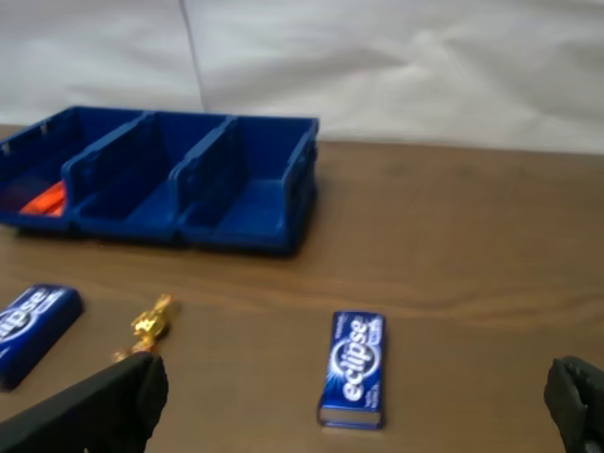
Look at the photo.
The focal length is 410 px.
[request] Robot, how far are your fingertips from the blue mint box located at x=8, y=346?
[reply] The fingertips are 290 millimeters from the blue mint box located at x=8, y=346.
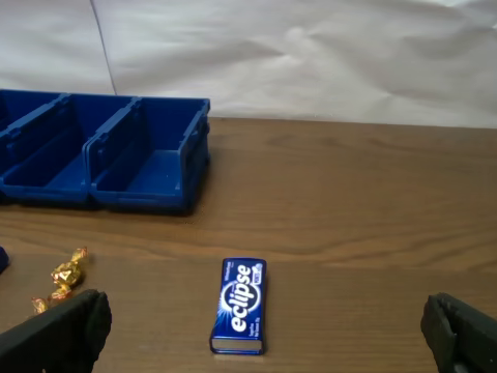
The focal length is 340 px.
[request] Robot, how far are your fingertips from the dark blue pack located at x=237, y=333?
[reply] The fingertips are 162 millimeters from the dark blue pack located at x=237, y=333.
